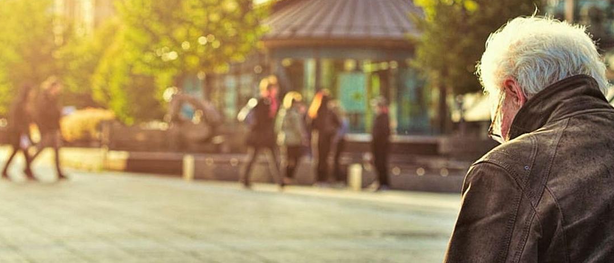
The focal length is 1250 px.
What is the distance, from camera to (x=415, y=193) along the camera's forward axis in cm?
2054

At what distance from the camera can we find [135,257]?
9.34m

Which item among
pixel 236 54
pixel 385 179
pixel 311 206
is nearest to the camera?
pixel 311 206

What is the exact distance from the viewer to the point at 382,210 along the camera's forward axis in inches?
615

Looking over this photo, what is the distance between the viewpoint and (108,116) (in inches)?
1889

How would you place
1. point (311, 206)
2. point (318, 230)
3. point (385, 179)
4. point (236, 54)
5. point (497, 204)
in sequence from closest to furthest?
point (497, 204) → point (318, 230) → point (311, 206) → point (385, 179) → point (236, 54)

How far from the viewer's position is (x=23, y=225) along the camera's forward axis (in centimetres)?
1180

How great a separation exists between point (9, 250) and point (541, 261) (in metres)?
7.48

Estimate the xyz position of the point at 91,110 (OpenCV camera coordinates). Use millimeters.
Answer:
(-8794, -853, 50977)

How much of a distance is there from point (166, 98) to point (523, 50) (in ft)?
89.2

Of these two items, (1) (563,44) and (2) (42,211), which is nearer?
(1) (563,44)

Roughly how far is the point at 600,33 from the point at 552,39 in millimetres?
42287

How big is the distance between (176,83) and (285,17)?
40.6ft

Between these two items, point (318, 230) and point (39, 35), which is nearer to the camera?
point (318, 230)

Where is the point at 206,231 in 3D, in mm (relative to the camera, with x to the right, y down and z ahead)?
(-946, 938, 11792)

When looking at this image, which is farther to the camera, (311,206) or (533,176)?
(311,206)

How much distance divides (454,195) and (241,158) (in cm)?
614

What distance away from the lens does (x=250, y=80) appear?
166 feet

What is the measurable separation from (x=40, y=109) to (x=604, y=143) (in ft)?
61.5

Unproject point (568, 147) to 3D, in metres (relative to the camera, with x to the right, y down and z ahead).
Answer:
(0.57, 0.03, 2.74)

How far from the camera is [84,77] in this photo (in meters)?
73.5

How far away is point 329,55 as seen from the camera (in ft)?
151

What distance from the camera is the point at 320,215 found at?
1419cm
